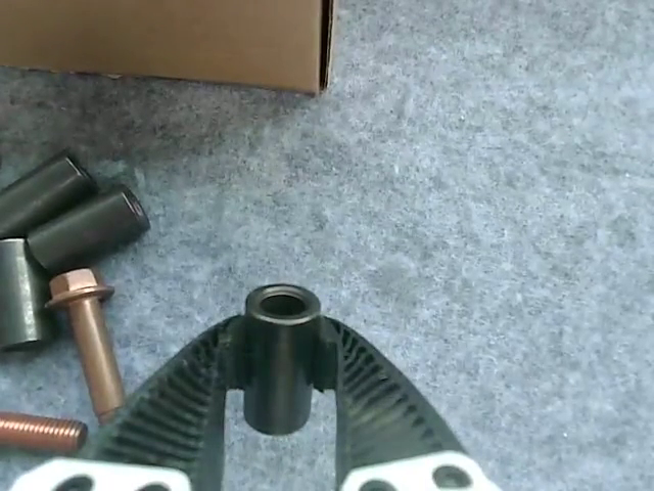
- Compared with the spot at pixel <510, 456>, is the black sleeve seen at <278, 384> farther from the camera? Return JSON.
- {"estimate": false}
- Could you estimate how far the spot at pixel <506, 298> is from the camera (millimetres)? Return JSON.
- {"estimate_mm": 160}
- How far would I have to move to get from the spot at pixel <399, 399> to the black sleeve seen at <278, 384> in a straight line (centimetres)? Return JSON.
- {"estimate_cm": 3.1}
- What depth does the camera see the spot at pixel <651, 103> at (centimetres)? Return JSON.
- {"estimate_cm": 17.8}
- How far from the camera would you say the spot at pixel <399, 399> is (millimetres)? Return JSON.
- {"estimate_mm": 93}
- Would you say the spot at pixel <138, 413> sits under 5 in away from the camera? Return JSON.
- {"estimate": true}
